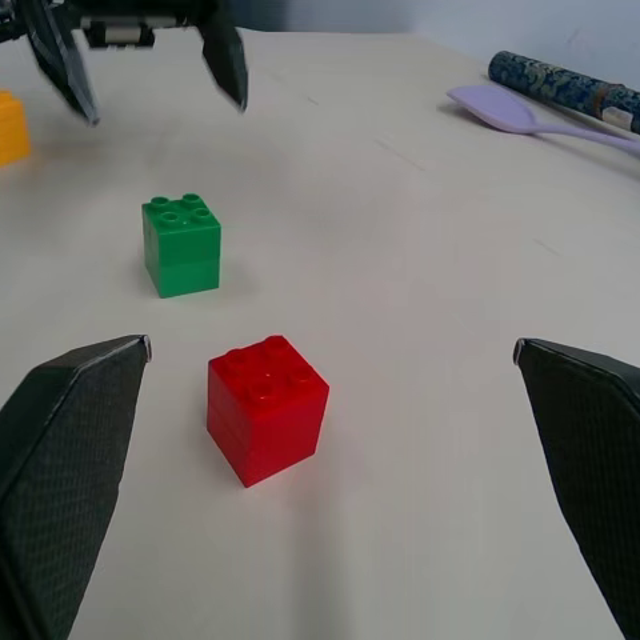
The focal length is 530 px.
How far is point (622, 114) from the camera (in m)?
0.583
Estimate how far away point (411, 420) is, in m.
0.210
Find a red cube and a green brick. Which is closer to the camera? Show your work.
Red cube: pixel (268, 396), depth ≈ 16.3 cm
Green brick: pixel (182, 230), depth ≈ 23.8 cm
Compare the depths: 16.3 < 23.8
Answer: red cube
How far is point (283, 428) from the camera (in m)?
0.170
